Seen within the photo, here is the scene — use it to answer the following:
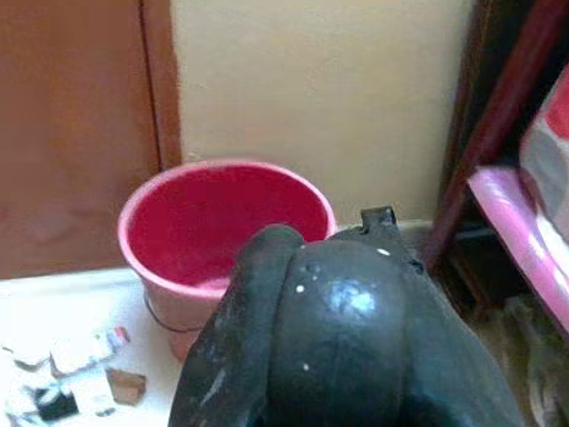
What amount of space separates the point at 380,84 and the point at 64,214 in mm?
568

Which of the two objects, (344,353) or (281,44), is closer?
(344,353)

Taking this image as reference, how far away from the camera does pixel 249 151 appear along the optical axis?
0.83 metres

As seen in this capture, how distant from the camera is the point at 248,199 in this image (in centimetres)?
83.8

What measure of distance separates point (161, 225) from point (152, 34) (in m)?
0.29

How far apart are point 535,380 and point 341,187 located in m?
0.45

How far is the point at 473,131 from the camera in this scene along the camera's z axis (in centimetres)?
78.3

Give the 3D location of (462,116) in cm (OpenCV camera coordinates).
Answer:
(28.0, -15.4, 79.0)

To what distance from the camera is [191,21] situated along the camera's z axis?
0.66 m

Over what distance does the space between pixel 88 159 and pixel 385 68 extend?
48.2cm

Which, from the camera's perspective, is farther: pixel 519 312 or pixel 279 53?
pixel 519 312

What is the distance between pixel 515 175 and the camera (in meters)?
0.73

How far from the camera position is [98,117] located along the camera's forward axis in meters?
0.74

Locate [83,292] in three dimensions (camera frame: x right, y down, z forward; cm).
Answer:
(-37.5, 14.7, 93.1)

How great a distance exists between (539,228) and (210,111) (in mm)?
495

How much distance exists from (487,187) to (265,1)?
1.332 feet

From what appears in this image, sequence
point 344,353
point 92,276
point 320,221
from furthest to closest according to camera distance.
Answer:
point 92,276 > point 320,221 > point 344,353

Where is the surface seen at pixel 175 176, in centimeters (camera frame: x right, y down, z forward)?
(-16.8, -5.7, 76.9)

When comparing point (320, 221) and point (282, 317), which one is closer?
point (282, 317)

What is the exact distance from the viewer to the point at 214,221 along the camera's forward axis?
0.86 meters

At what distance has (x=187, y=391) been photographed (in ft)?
0.21

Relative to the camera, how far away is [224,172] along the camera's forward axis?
80.2cm

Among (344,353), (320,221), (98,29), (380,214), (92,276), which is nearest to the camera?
(344,353)
